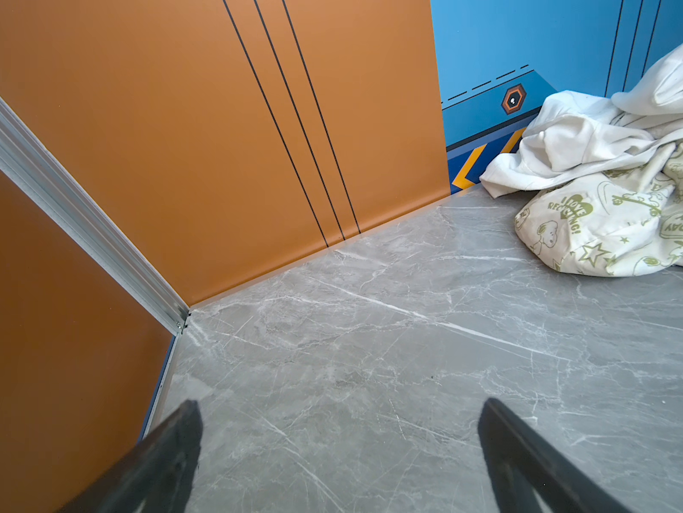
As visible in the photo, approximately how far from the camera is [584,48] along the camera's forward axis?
1.609 ft

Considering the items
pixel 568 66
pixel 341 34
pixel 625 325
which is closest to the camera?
pixel 625 325

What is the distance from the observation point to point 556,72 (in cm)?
50.2

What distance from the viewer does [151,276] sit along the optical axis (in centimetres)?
55.0

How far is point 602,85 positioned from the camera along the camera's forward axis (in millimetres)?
533

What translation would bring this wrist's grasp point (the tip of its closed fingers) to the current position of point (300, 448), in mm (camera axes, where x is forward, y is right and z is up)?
(220, -44, -144)

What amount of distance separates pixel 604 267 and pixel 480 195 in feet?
0.861

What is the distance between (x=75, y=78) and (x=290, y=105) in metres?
0.283

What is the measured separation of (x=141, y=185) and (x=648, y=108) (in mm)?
694

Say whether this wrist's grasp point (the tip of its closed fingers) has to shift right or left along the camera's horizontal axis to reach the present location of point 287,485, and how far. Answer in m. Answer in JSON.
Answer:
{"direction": "left", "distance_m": 0.054}

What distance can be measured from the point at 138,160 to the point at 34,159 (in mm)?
126

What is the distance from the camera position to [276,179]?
508 mm

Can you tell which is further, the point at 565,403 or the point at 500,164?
the point at 500,164

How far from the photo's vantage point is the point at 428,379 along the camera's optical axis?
1.052 feet

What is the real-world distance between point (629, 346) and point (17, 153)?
765 mm

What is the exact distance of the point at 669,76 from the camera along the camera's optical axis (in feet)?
1.001

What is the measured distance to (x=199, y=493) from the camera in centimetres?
31.7

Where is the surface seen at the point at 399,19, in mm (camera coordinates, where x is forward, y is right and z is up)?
(417, 85, 327)

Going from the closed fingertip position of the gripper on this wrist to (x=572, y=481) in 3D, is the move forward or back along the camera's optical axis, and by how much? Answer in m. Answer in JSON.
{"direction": "back", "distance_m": 0.033}

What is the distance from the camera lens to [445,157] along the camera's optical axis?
1.799ft

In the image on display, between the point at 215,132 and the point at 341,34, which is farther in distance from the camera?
the point at 215,132

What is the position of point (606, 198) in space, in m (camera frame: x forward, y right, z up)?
(0.311, 0.290, 0.060)

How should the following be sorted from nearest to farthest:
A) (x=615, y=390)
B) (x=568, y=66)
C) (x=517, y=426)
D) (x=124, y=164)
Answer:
(x=517, y=426)
(x=615, y=390)
(x=124, y=164)
(x=568, y=66)

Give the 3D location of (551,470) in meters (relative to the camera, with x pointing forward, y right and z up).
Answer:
(0.066, 0.048, -0.045)

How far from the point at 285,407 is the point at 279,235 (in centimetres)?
30.5

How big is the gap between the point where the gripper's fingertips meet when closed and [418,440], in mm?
234
